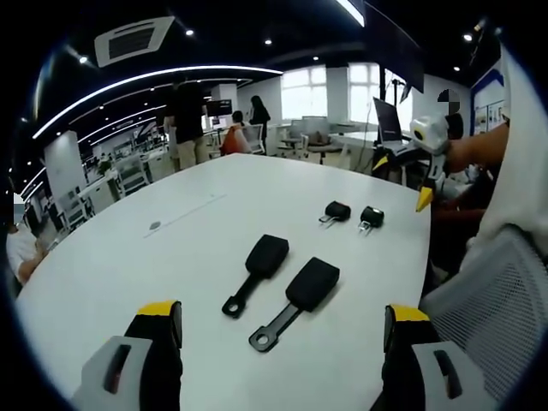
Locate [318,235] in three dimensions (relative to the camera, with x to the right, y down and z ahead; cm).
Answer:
(7.6, 3.4, 35.8)

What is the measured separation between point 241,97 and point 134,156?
4897 mm

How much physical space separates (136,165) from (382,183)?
3299mm

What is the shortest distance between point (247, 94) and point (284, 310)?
6906 millimetres

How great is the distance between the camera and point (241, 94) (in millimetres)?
5419

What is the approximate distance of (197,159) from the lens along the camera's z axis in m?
1.823

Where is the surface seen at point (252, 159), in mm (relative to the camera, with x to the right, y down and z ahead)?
(-155, -311, 923)

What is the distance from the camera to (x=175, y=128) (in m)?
1.542

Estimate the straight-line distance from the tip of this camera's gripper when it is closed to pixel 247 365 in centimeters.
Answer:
12.7

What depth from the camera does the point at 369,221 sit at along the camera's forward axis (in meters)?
0.371

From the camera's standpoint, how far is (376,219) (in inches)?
14.31

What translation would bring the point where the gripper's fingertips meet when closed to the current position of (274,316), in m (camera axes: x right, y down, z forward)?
(-0.013, 0.072, 0.100)

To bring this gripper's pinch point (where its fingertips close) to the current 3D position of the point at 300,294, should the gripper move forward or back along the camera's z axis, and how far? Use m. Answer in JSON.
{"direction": "forward", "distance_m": 0.103}

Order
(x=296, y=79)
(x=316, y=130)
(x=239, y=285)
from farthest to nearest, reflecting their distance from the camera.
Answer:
(x=296, y=79) → (x=316, y=130) → (x=239, y=285)

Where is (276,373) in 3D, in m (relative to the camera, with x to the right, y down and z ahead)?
(-0.005, 0.174, 0.147)

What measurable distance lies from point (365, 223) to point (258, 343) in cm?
32.6

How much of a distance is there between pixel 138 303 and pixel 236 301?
18.7 centimetres

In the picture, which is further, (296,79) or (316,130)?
(296,79)

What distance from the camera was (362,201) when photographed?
0.466 metres

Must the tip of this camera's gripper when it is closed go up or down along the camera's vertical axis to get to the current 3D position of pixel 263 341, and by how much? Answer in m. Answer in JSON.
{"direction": "down", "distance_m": 0.092}

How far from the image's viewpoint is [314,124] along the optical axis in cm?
281.4

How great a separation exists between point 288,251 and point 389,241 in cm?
20.7

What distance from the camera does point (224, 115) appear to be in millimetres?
3499

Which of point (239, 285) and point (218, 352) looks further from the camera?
point (239, 285)

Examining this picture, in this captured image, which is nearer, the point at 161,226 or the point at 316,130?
the point at 161,226

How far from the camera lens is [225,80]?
4442 mm

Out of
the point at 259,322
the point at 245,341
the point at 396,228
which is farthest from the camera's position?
the point at 396,228
